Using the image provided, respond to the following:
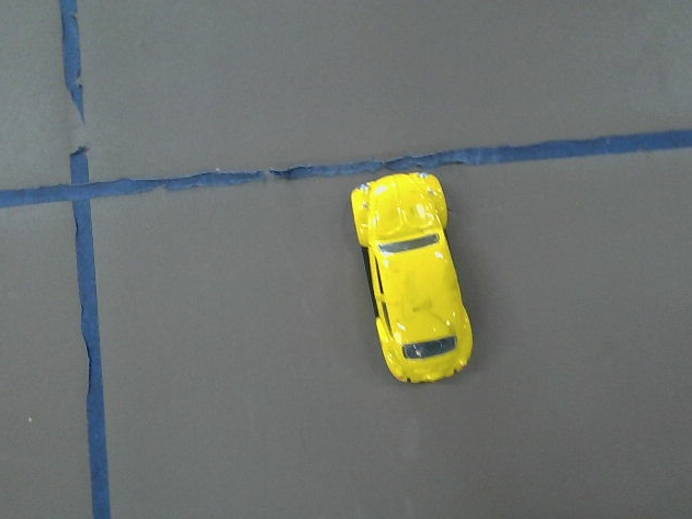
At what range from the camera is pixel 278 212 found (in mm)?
294

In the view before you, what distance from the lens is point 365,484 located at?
11.37 inches

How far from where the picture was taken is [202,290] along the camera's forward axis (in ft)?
0.967

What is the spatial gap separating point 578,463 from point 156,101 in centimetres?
31.7

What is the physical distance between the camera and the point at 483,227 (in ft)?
0.948

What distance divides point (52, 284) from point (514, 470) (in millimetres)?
286

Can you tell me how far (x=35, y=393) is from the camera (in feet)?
0.974

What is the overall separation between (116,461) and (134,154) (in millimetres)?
178

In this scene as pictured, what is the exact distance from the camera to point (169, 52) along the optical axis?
29.8cm

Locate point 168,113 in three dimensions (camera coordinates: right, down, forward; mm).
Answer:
(-103, -85, 297)

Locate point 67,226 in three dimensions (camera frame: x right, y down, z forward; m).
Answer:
(-0.163, -0.019, 0.298)

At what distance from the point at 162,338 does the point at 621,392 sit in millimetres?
262

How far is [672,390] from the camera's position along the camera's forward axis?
0.283 m

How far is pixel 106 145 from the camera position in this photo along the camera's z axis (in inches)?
11.74

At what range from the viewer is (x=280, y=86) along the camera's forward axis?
29.5cm

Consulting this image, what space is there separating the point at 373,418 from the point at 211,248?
0.442ft

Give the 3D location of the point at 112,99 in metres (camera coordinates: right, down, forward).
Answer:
(-0.136, -0.093, 0.299)

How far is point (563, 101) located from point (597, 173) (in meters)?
0.045
